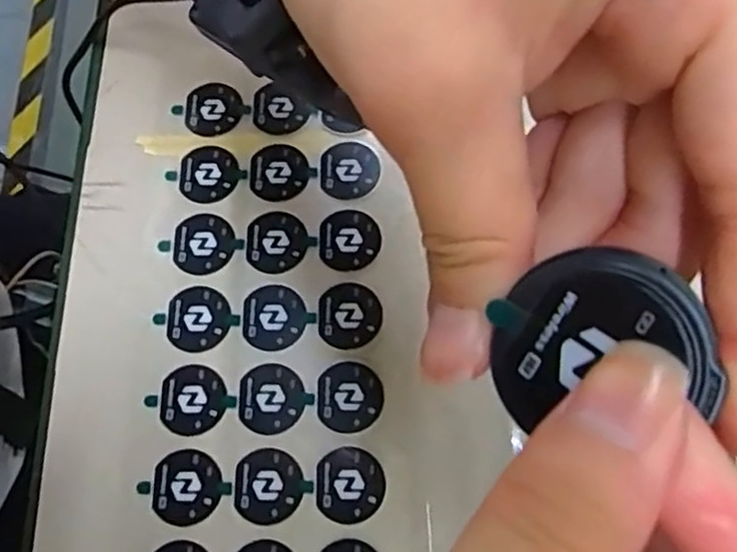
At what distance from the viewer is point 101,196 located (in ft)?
0.849

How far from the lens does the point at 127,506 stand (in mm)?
221

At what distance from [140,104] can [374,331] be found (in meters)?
0.135

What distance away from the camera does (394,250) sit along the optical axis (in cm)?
25.1

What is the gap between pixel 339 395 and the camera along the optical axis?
23.3cm

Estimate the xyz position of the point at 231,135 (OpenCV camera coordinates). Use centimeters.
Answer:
(-5.5, -5.6, 26.8)

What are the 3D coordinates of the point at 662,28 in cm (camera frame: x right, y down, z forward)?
(3.5, -2.9, 8.0)

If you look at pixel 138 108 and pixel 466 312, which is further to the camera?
pixel 138 108

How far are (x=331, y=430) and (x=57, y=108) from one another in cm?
113.9

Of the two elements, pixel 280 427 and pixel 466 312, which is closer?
pixel 466 312

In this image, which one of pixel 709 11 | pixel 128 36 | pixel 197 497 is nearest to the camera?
pixel 709 11

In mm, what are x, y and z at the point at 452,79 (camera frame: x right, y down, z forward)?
(11, -26, 88)

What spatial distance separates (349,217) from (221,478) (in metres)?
0.104

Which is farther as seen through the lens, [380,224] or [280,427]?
[380,224]

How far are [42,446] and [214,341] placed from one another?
0.213 ft

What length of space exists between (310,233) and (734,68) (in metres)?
0.188

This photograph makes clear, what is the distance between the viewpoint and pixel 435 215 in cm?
9.9

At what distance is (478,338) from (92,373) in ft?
0.580

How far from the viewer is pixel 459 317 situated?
0.103 m

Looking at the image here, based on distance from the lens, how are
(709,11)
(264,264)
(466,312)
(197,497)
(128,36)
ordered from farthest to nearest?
(128,36), (264,264), (197,497), (466,312), (709,11)

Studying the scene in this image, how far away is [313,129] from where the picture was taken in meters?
0.269

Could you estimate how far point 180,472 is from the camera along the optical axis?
226 mm

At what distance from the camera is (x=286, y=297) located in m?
0.245
